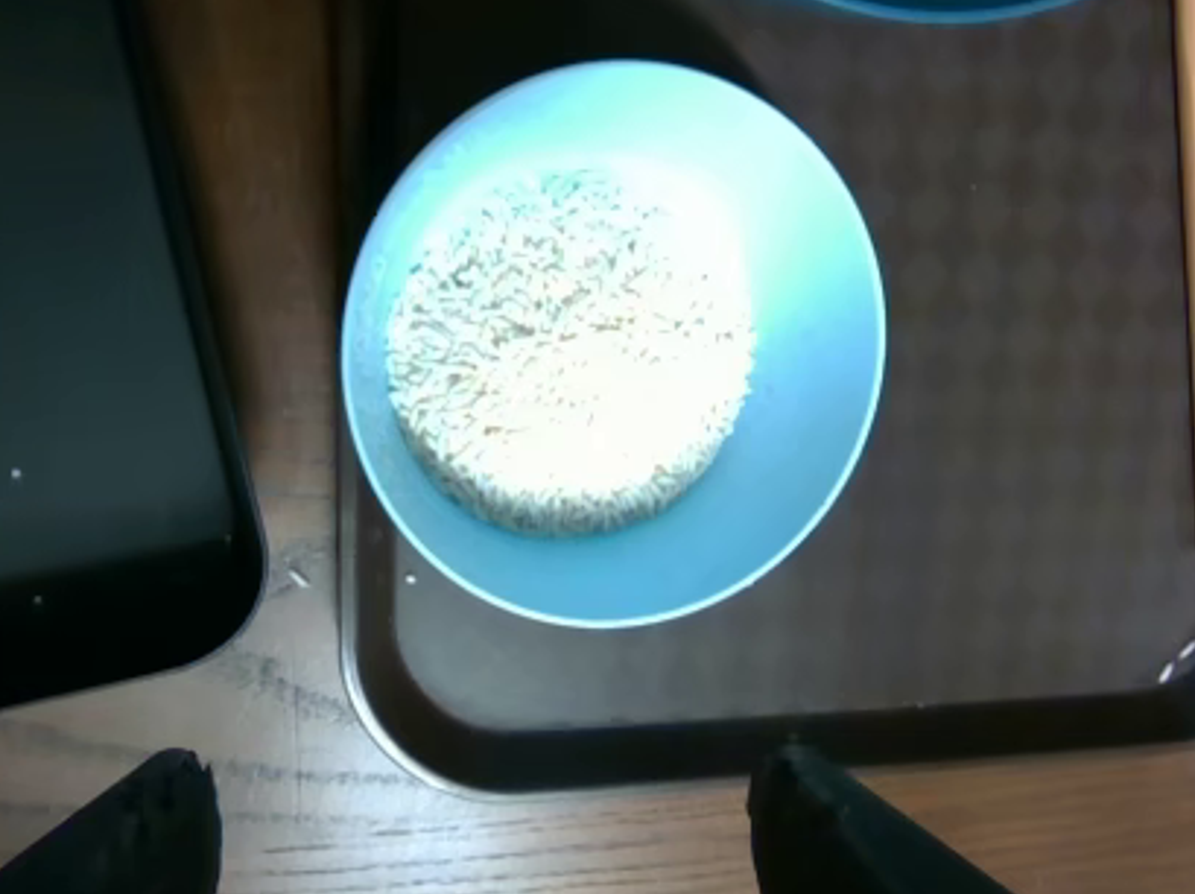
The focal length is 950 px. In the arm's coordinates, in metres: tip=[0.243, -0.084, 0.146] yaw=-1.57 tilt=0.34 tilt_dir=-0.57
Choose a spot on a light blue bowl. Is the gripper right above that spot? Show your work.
Light blue bowl: at (635, 115)
Going straight down, the gripper lands at: (362, 496)
Error right in the picture: about 0.059 m
Error up in the picture: about 0.091 m
Picture right, in the arm's axes = (cos(yaw), sin(yaw)) = (cos(-1.57), sin(-1.57)) = (0.001, -1.000)
Picture up, in the arm's axes = (-sin(yaw), cos(yaw)) = (1.000, 0.001)
Move = error right * picture right + error up * picture up = 0.059 * (0.001, -1.000) + 0.091 * (1.000, 0.001) = (0.091, -0.059) m
Goal = tip + move = (0.243, -0.084) + (0.091, -0.059) = (0.334, -0.143) m
Length of the move = sqrt(0.091^2 + (-0.059)^2) = 0.108 m
Lined up (within 0.02 m)? 0.108 >= 0.02, so no
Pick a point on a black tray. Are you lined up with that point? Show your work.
Black tray: at (986, 620)
Going straight down, the gripper lands at: (362, 496)
Error right in the picture: about 0.189 m
Error up in the picture: about -0.045 m
Picture right, in the arm's axes = (cos(yaw), sin(yaw)) = (cos(-1.57), sin(-1.57)) = (0.001, -1.000)
Picture up, in the arm's axes = (-sin(yaw), cos(yaw)) = (1.000, 0.001)
Move = error right * picture right + error up * picture up = 0.189 * (0.001, -1.000) + (-0.045) * (1.000, 0.001) = (-0.045, -0.189) m
Goal = tip + move = (0.243, -0.084) + (-0.045, -0.189) = (0.198, -0.273) m
Length of the move = sqrt((-0.045)^2 + (-0.189)^2) = 0.194 m
Lined up (within 0.02 m)? 0.194 >= 0.02, so no
